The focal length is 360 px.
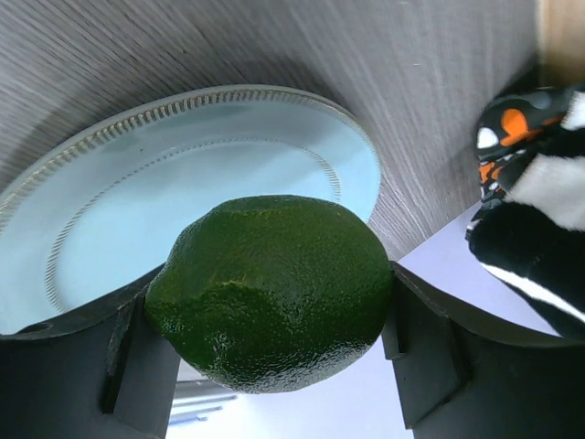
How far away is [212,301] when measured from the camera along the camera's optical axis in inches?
3.39

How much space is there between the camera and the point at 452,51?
198mm

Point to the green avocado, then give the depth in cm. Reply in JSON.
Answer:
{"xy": [274, 293], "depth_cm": 8.7}

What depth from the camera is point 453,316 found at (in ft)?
0.26

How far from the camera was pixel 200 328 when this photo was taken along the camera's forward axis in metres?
0.09

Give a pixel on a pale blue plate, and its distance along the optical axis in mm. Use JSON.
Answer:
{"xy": [183, 183], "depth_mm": 162}

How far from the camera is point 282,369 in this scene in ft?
0.30

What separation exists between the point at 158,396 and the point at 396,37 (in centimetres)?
18.0

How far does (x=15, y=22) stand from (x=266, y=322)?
0.364 ft

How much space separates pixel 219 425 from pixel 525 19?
579 mm

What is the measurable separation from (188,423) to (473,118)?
0.53 metres

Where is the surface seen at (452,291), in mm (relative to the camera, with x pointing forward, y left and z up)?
(417, -186, -85)

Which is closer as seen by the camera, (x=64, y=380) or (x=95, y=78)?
(x=64, y=380)

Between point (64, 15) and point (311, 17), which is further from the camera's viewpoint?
point (311, 17)

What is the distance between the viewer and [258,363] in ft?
0.29

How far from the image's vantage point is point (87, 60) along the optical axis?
118 mm

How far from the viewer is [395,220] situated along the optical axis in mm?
334

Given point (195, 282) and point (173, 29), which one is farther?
point (173, 29)

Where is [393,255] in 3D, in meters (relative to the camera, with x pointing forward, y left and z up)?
(0.408, -0.114, -0.042)
